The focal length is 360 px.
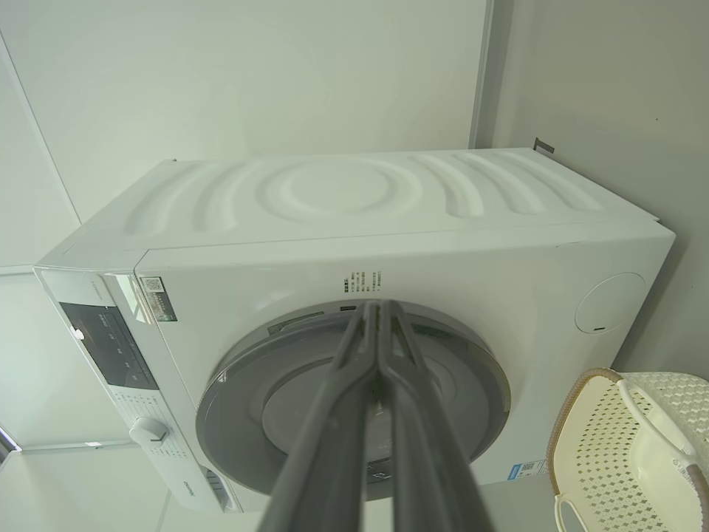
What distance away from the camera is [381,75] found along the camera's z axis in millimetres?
776

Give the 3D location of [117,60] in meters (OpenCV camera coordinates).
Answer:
(-0.476, -0.414, 0.748)

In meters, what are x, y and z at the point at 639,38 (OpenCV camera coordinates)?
(0.340, -0.273, 0.399)

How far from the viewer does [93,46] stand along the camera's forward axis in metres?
0.734

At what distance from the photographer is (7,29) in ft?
2.316

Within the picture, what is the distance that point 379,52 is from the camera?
0.753 m

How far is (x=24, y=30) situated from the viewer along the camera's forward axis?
708 mm

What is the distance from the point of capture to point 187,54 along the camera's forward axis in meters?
0.747

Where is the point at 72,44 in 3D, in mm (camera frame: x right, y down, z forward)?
(-555, -436, 730)

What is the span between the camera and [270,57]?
2.476 feet

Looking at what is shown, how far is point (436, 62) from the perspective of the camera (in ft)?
2.527

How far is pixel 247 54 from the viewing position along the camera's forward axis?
756mm
